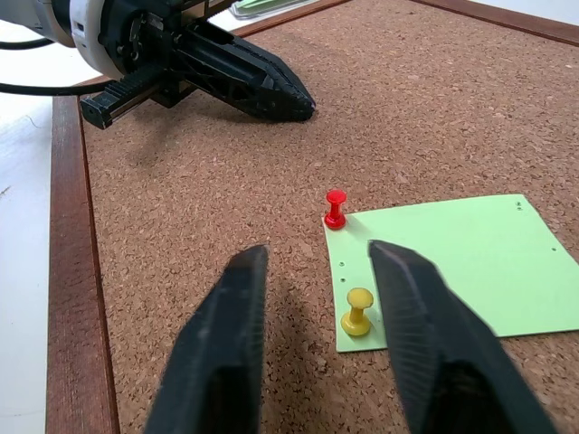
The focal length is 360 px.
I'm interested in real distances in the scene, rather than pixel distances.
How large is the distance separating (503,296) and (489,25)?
7.89 inches

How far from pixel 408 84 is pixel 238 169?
4.09 inches

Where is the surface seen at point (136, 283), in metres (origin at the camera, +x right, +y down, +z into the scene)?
(-0.052, 0.023, 0.125)

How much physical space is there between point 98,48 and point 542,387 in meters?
0.220

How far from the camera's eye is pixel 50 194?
0.552 feet

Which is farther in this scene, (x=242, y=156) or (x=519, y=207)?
(x=242, y=156)

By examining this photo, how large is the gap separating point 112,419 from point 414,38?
0.824 feet

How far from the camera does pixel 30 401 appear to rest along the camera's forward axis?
0.350 feet

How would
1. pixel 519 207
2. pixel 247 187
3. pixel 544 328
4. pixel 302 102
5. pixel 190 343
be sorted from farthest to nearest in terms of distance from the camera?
pixel 302 102
pixel 247 187
pixel 519 207
pixel 544 328
pixel 190 343

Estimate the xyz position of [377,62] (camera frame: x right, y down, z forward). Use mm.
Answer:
(55, -92, 211)

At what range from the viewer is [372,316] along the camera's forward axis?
10.3 centimetres

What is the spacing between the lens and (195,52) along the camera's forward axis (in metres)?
0.171

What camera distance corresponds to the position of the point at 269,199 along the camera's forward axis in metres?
0.144

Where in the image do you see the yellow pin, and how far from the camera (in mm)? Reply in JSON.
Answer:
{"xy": [357, 311], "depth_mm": 95}

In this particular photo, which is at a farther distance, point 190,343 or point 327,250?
point 327,250

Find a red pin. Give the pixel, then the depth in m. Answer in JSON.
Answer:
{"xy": [336, 207], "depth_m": 0.122}

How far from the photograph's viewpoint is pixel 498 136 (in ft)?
0.490

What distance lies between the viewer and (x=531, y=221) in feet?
0.384

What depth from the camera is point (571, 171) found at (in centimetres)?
13.0
